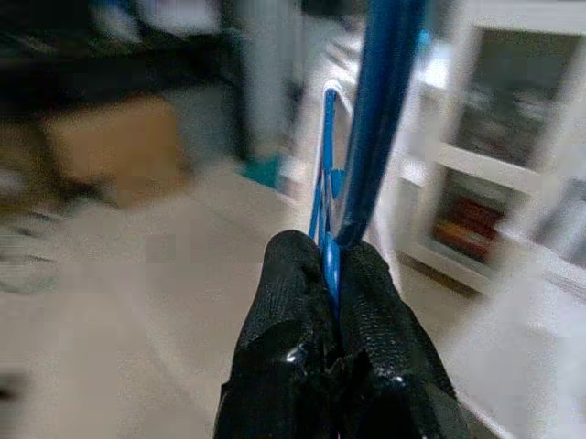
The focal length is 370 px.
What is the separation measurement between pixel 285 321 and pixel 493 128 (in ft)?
3.485

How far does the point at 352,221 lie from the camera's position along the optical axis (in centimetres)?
6.9

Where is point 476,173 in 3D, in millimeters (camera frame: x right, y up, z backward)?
(493, 110, -993)

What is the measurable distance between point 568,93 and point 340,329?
1024 mm

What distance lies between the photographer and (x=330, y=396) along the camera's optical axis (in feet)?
0.197

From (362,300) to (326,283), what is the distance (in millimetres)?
11

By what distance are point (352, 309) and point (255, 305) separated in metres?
0.018

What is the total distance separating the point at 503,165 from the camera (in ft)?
3.086

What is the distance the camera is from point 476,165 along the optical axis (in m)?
0.985

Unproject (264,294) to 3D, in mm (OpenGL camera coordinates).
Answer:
(-5, -15, -71)

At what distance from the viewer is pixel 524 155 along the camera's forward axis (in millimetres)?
933

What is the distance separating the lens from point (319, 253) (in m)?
0.084

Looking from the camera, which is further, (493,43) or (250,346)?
(493,43)

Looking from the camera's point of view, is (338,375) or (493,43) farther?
(493,43)

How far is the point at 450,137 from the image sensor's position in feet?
3.384

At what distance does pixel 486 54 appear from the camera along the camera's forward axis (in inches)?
35.36

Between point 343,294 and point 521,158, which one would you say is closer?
point 343,294

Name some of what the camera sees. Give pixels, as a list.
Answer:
- blue hanger [371,128]
